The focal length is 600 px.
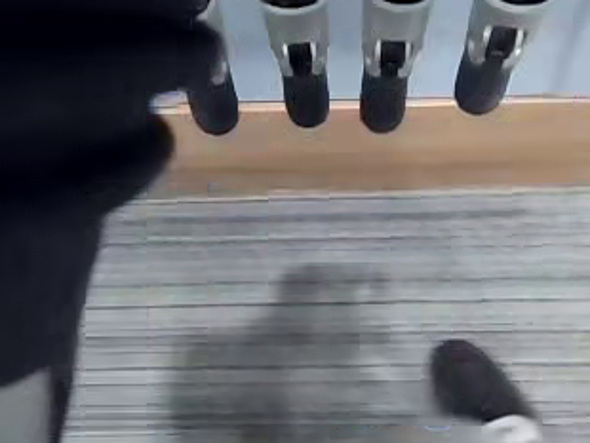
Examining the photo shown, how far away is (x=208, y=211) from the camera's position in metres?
0.595

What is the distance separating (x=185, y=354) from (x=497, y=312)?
0.287 metres

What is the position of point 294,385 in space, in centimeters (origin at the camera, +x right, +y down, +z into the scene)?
(-0.1, 14.6, 54.9)

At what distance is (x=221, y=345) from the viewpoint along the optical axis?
0.563 metres

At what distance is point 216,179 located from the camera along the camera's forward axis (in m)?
0.598

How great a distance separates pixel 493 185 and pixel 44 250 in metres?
0.580

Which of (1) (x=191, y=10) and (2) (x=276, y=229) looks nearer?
(1) (x=191, y=10)

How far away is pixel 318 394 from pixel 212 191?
219mm

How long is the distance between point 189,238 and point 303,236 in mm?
113

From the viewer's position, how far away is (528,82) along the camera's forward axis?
398 millimetres

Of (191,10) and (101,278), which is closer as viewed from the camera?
(191,10)

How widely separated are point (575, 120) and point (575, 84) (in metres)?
0.069

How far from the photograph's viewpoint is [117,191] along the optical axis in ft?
0.233

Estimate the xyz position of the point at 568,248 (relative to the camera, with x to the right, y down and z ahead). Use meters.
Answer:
(0.249, 0.024, 0.548)

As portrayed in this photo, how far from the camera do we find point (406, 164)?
1.851 ft

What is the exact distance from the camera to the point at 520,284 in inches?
21.52

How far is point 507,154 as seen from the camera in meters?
0.535

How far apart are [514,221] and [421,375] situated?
16.6 cm

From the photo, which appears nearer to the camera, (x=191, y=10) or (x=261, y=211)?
(x=191, y=10)

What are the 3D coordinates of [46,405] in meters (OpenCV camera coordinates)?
(-0.032, 0.024, 0.081)

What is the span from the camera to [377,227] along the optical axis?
57.3cm
